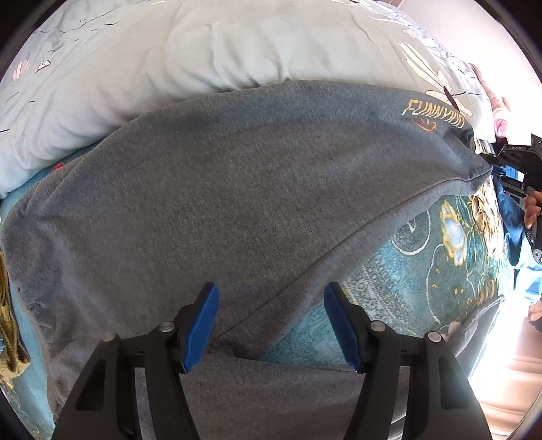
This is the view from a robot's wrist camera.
From the lens, the point at 100,276 is about 0.119 meters away.
From the lens, the point at 215,294 is about 0.105 meters away.
From the lens, the point at 154,99 is about 0.151 meters away.
From the lens, the point at 308,204 is about 0.155 meters away.
